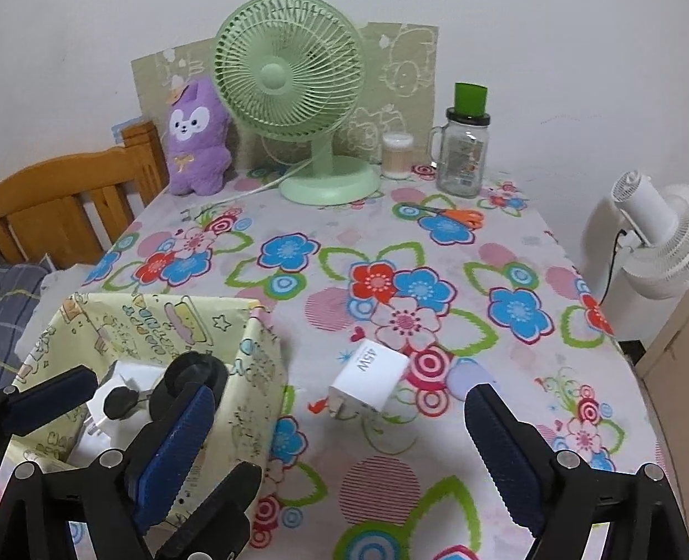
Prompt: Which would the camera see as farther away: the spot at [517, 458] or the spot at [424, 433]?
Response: the spot at [424, 433]

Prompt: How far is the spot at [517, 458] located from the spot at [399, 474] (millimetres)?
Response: roughly 179 millimetres

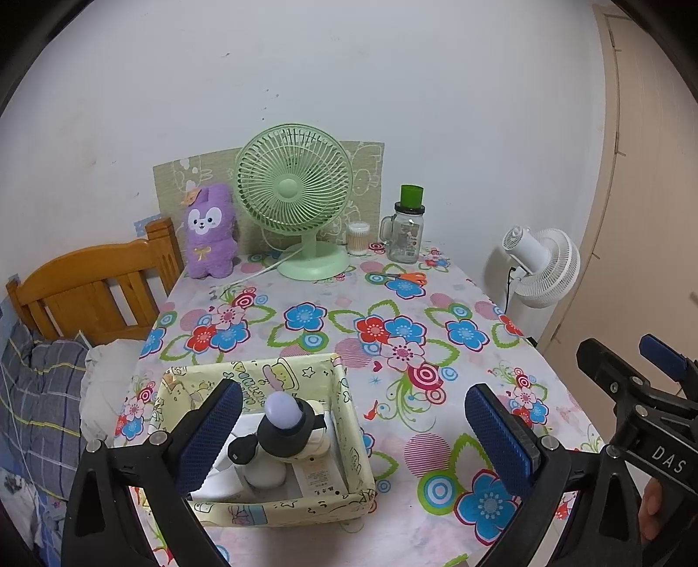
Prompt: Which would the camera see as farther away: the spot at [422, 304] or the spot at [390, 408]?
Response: the spot at [422, 304]

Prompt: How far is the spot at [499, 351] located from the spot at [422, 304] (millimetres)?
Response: roughly 176 millimetres

